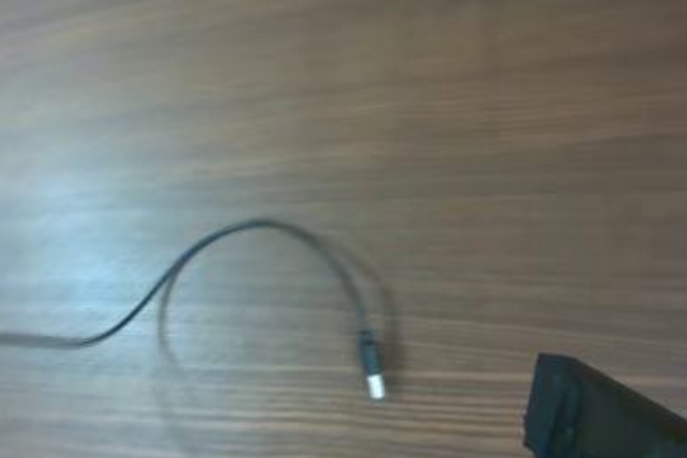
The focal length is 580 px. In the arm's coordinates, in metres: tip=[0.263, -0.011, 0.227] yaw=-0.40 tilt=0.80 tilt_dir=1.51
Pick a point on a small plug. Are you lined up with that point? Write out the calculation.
Small plug: pixel (374, 383)
Going straight down, the gripper lands at: (410, 368)
Offset right in the image ≈ -0.019 m
Offset up in the image ≈ -0.008 m
Image right, in the arm's axes = (cos(yaw), sin(yaw)) = (cos(-0.40), sin(-0.40)) = (0.921, -0.389)
Image up, in the arm's axes = (-sin(yaw), cos(yaw)) = (0.389, 0.921)
Move = offset right × image right + offset up × image up = -0.019 × (0.921, -0.389) + (-0.008) × (0.389, 0.921) = (-0.021, 0.000) m
Target = tip + move = (0.263, -0.011) + (-0.021, 0.000) = (0.242, -0.011) m
Distance to move = √((-0.021)² + 0.000²) = 0.021 m
Lined up (within 0.02 m)? 0.021 ≥ 0.02, so no
